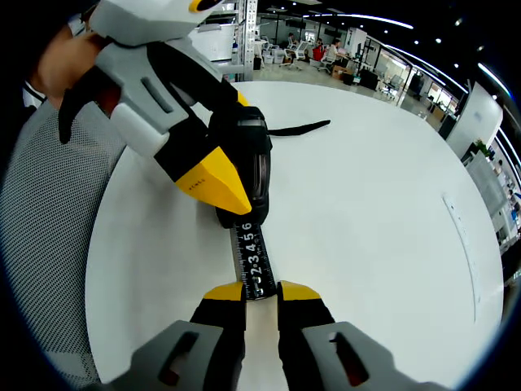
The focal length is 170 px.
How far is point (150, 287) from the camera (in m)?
0.114
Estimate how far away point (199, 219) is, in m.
0.156
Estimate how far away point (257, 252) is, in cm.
13.2
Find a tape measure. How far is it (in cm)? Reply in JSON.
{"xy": [252, 261], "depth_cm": 12.7}
